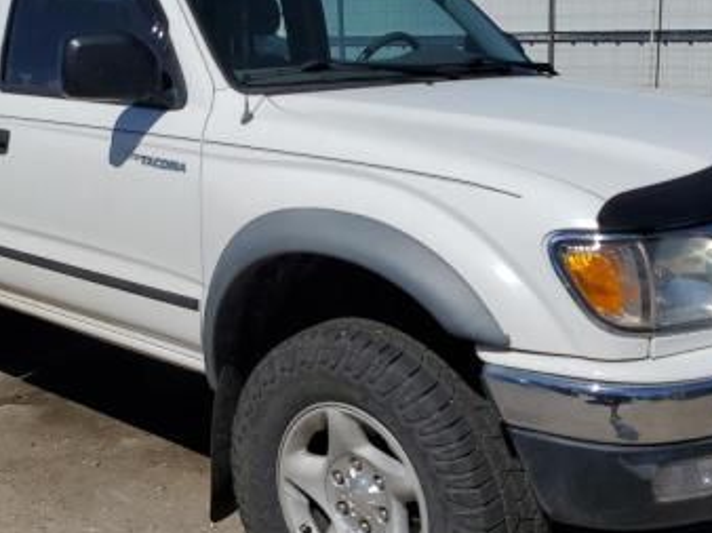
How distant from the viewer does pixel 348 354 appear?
283cm

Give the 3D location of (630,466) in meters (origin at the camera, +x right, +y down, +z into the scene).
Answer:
(0.58, 0.42, 2.43)

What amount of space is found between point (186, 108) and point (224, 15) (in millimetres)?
418

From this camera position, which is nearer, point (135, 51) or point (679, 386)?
point (679, 386)

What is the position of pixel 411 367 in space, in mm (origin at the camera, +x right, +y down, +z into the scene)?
(131, 238, 2715)

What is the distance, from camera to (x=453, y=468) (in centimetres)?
263

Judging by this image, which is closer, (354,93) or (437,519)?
(437,519)

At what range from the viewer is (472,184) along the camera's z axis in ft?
8.68

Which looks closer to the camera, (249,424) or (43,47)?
(249,424)

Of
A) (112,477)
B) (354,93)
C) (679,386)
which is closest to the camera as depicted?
(679,386)

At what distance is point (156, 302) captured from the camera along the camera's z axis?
346 centimetres

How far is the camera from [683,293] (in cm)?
252

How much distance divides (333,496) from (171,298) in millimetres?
820

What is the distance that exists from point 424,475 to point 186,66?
56.8 inches

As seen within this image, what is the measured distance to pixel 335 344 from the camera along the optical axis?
9.45ft

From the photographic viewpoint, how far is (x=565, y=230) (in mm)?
2479

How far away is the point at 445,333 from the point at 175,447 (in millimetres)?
1936

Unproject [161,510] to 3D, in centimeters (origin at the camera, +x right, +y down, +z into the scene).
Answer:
(-66, 83, 390)

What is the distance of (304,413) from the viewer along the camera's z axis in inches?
118

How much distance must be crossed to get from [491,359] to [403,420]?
0.29 m

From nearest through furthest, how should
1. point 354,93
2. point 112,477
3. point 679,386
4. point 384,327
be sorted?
point 679,386
point 384,327
point 354,93
point 112,477

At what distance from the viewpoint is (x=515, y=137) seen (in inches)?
113

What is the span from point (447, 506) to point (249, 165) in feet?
3.52
